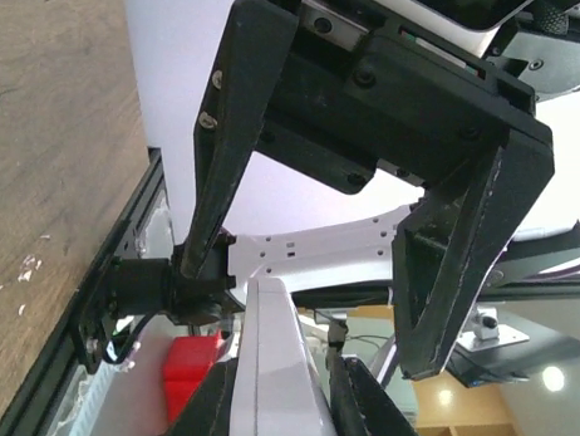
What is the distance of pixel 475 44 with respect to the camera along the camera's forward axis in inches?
6.39

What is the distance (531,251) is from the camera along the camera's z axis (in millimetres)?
412

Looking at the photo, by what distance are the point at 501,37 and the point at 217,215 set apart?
15.8 cm

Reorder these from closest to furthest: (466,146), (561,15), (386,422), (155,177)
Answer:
(386,422) < (466,146) < (561,15) < (155,177)

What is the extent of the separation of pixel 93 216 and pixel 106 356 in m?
0.148

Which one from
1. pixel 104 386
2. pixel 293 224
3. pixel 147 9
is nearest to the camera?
pixel 104 386

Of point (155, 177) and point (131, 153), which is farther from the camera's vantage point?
point (155, 177)

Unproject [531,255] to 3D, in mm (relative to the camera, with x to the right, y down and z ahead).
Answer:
(202, 31, 412)

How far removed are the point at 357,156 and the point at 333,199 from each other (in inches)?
26.13

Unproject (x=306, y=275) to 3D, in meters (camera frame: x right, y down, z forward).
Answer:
(0.016, 0.055, 0.475)

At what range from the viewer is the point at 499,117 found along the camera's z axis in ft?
0.508

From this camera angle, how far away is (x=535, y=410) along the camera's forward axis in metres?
3.987

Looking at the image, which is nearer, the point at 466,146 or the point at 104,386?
the point at 466,146

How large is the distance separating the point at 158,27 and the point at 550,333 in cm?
90.9

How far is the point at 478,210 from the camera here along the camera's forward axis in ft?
0.482

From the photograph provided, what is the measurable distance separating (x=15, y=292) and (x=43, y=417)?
0.111 meters

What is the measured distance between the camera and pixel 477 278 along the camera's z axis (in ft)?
0.469

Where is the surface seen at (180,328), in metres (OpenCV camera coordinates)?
(-0.200, 0.201, 0.895)

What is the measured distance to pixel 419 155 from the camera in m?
0.189

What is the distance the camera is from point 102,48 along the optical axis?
0.551 metres

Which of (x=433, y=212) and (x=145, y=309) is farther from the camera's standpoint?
(x=145, y=309)

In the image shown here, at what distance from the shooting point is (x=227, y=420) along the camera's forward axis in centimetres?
7.0

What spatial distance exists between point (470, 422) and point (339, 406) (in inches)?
190.67
